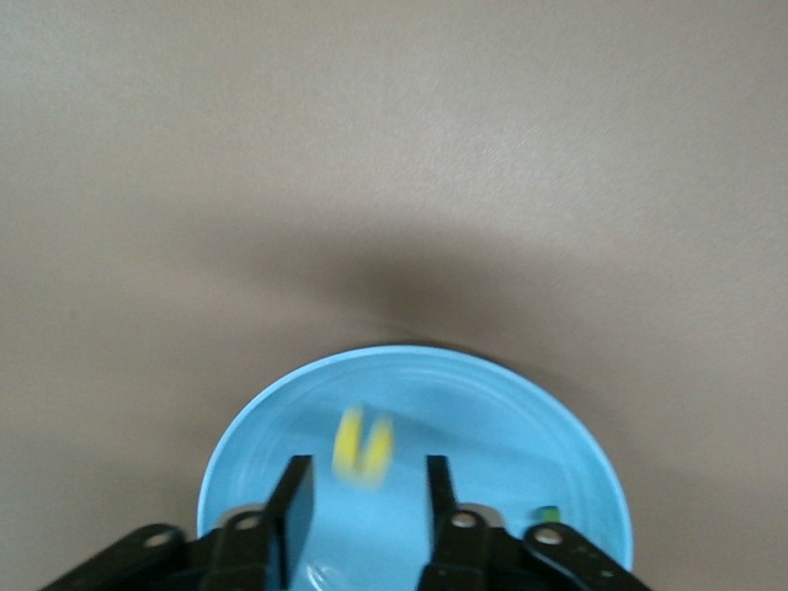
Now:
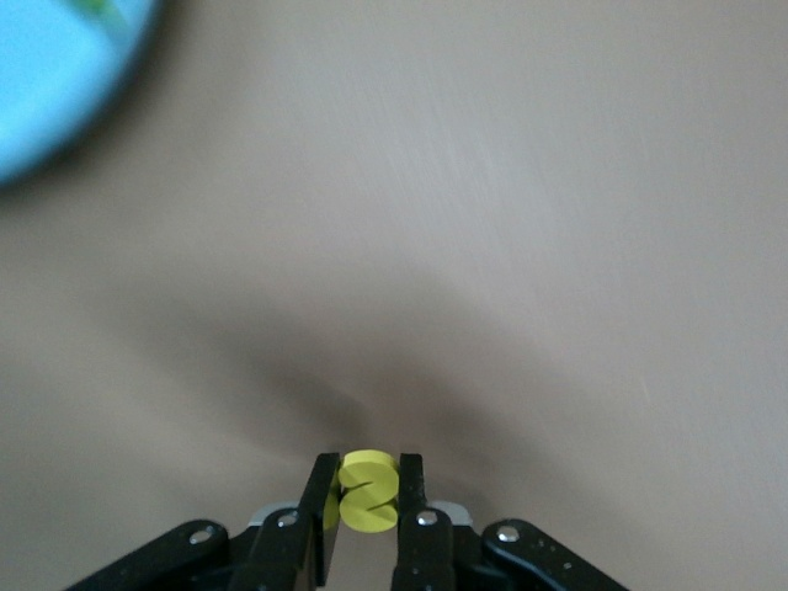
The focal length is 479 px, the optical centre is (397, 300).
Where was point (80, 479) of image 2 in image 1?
out of view
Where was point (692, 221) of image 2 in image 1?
out of view
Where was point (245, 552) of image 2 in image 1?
on the gripper
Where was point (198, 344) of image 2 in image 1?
out of view
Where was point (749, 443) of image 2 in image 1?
out of view
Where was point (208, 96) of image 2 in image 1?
[651, 571]
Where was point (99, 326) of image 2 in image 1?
out of view
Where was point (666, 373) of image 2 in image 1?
out of view
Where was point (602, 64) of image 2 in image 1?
out of view
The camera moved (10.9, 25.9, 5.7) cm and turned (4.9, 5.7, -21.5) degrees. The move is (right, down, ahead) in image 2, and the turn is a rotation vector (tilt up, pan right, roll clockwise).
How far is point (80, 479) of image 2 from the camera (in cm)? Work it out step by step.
Match in image 1: out of view, so can't triangulate
Depth ~ 18.4 cm
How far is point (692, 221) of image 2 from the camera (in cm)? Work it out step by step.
Match in image 1: out of view, so can't triangulate
Depth ~ 16.7 cm
